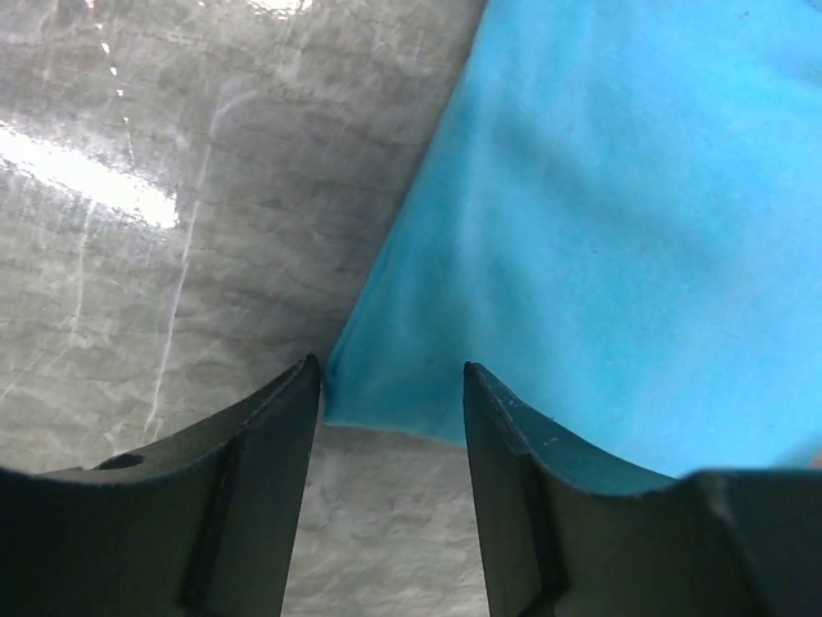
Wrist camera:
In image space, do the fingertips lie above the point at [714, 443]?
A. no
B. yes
B. yes
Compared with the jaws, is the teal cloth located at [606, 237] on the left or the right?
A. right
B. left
A. right
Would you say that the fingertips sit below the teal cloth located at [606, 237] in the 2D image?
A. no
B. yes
B. yes
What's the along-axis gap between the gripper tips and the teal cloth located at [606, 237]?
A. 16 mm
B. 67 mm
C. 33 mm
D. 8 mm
C. 33 mm
